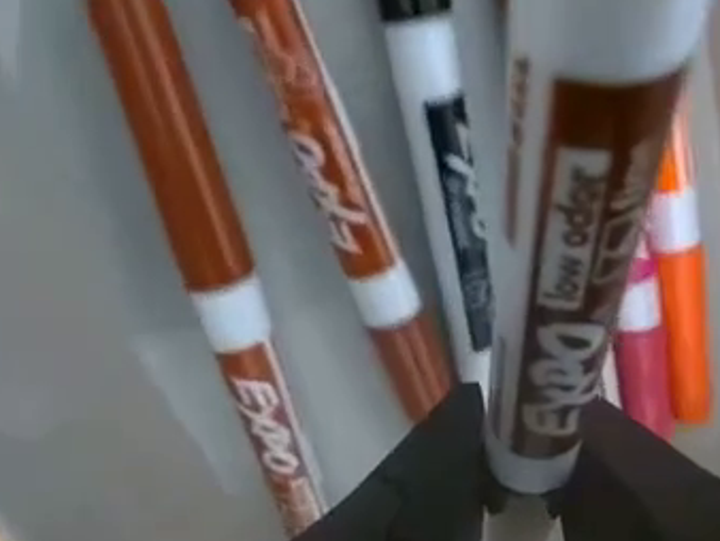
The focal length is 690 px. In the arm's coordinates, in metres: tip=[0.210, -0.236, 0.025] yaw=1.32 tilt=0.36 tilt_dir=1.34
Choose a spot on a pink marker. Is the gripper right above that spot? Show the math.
Pink marker: pixel (640, 333)
Where the gripper would land: (471, 357)
Offset right in the image: about 0.040 m
Offset up in the image: about -0.003 m
Image right, in the arm's axes = (cos(yaw), sin(yaw)) = (cos(1.32), sin(1.32)) = (0.248, 0.969)
Image up, in the arm's axes = (-sin(yaw), cos(yaw)) = (-0.969, 0.248)
Move = offset right * image right + offset up * image up = 0.040 * (0.248, 0.969) + (-0.003) * (-0.969, 0.248) = (0.013, 0.038) m
Goal = tip + move = (0.210, -0.236) + (0.013, 0.038) = (0.223, -0.198) m
Length of the move = sqrt(0.013^2 + 0.038^2) = 0.040 m
Lined up (within 0.02 m)? 0.040 >= 0.02, so no
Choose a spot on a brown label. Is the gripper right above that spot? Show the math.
Brown label: pixel (265, 5)
Where the gripper would land: (471, 357)
Offset right in the image: about -0.032 m
Offset up in the image: about 0.060 m
Image right, in the arm's axes = (cos(yaw), sin(yaw)) = (cos(1.32), sin(1.32)) = (0.248, 0.969)
Image up, in the arm's axes = (-sin(yaw), cos(yaw)) = (-0.969, 0.248)
Move = offset right * image right + offset up * image up = -0.032 * (0.248, 0.969) + 0.060 * (-0.969, 0.248) = (-0.066, -0.016) m
Goal = tip + move = (0.210, -0.236) + (-0.066, -0.016) = (0.144, -0.252) m
Length of the move = sqrt((-0.066)^2 + (-0.016)^2) = 0.068 m
Lined up (within 0.02 m)? 0.068 >= 0.02, so no
